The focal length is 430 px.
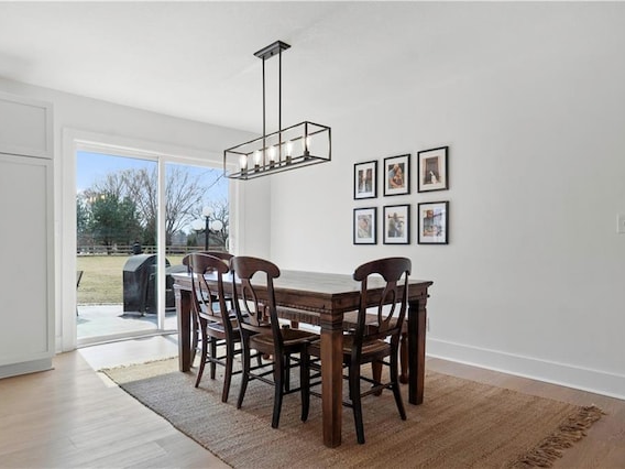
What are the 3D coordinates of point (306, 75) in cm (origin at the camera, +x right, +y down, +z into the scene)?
(-5, -133, 360)

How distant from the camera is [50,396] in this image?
2782mm

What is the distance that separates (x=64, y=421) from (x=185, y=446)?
0.80 metres

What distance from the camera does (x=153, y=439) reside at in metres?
2.19

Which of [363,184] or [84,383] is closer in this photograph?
[84,383]

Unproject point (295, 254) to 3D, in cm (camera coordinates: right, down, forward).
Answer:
(-21, 25, 530)

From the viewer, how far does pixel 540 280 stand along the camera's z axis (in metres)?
3.23

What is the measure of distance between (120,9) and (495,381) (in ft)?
11.5

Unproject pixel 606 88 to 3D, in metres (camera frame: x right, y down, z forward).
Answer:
(2.00, -0.99, 2.92)

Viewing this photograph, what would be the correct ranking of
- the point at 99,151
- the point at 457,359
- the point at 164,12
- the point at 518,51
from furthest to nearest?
the point at 99,151, the point at 457,359, the point at 518,51, the point at 164,12

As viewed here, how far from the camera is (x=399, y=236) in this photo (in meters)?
4.15

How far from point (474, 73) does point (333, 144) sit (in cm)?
170

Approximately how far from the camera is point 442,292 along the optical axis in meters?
3.84

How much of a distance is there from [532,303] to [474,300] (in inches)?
18.3

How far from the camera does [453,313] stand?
3.77 metres

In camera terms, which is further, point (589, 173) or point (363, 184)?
point (363, 184)

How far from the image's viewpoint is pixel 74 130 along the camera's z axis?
406 cm

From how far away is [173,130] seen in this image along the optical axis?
15.7ft

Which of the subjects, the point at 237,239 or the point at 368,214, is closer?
the point at 368,214

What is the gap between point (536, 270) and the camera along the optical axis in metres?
3.25

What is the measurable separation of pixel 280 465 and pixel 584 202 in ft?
8.67

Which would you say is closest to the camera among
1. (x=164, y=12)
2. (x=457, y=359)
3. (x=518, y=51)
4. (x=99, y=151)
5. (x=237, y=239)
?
(x=164, y=12)

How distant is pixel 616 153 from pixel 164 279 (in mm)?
4247
